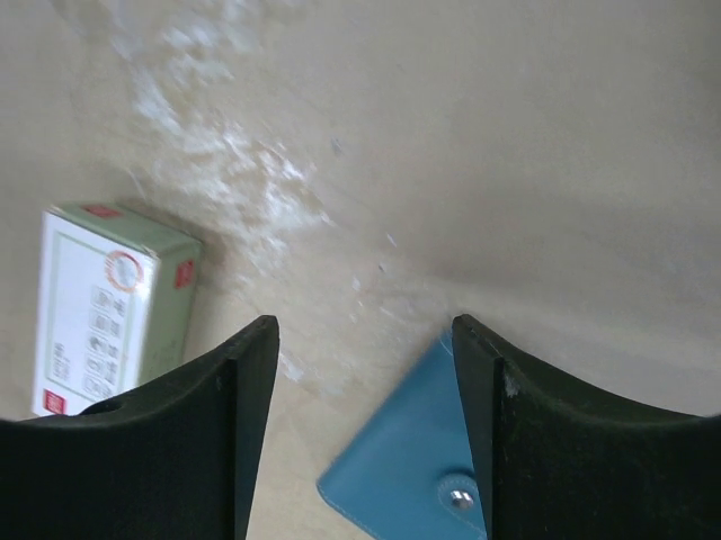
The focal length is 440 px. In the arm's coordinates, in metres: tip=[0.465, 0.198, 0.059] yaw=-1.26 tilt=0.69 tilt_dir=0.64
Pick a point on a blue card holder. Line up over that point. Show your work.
Blue card holder: pixel (401, 483)
Spot straight below the gripper: (391, 288)
Gap right in the picture ≈ 0.009 m
Gap up in the picture ≈ -0.084 m
Picture right, in the arm's axes = (cos(yaw), sin(yaw)) = (cos(-1.26), sin(-1.26)) = (0.306, -0.952)
Picture up, in the arm's axes = (-sin(yaw), cos(yaw)) = (0.952, 0.306)
Move = gap right · picture right + gap up · picture up = 0.009 · (0.306, -0.952) + (-0.084) · (0.952, 0.306) = (-0.077, -0.034) m
Target = tip + move = (0.465, 0.198) + (-0.077, -0.034) = (0.388, 0.164) m
Distance to move = √((-0.077)² + (-0.034)²) = 0.084 m
Lined up before the move (within 0.02 m)? 0.084 ≥ 0.02, so no
